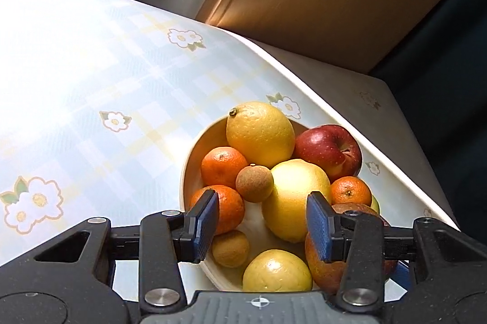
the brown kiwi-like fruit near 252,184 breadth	0.025 m
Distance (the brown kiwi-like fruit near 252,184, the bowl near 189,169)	0.044 m
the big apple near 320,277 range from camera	0.195 m
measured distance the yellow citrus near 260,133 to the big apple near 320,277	0.111 m
